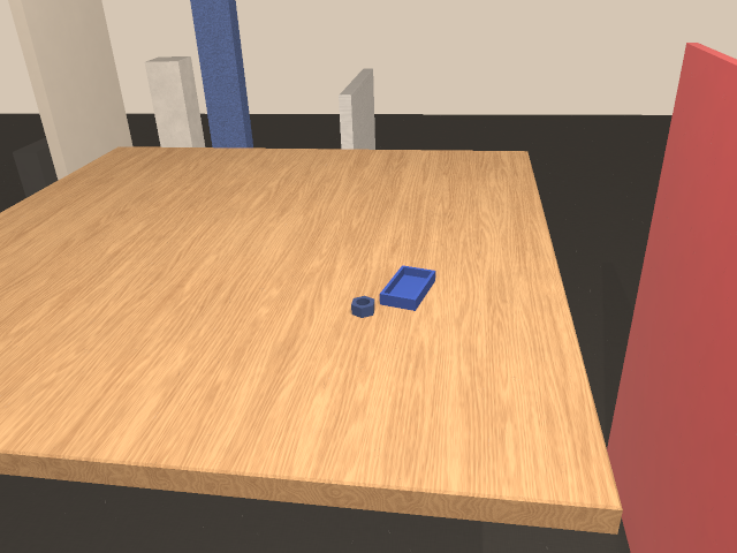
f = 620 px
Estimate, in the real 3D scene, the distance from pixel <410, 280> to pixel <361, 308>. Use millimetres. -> 103 mm
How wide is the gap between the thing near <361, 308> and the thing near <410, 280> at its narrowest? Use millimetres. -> 12 mm
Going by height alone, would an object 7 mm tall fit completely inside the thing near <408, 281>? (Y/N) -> Y
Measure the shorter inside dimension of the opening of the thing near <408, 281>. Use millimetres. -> 37 mm
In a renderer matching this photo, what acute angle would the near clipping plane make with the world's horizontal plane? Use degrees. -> 62°
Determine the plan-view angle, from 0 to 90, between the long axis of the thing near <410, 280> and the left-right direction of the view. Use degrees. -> 67°
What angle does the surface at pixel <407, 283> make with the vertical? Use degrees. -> 89°
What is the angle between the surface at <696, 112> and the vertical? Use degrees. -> 0°
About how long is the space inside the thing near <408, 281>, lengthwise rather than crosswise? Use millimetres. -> 71 mm
